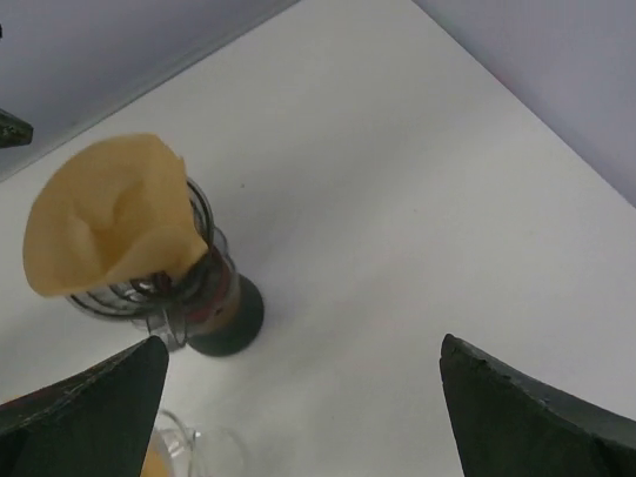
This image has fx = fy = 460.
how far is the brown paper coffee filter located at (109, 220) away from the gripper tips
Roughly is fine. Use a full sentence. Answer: The gap between the jaw tips and the brown paper coffee filter located at (109, 220) is about 21 cm.
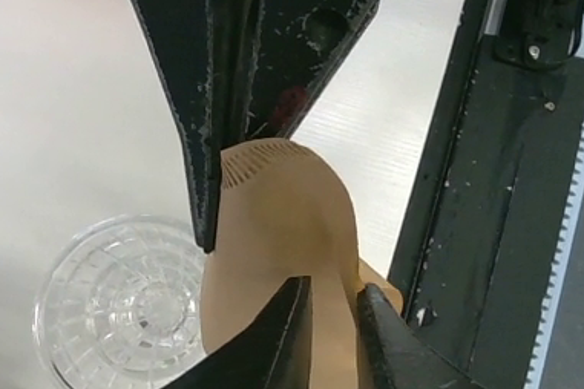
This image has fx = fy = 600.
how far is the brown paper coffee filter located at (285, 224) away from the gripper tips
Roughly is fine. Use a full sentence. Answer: The gap between the jaw tips and the brown paper coffee filter located at (285, 224) is about 2 cm.
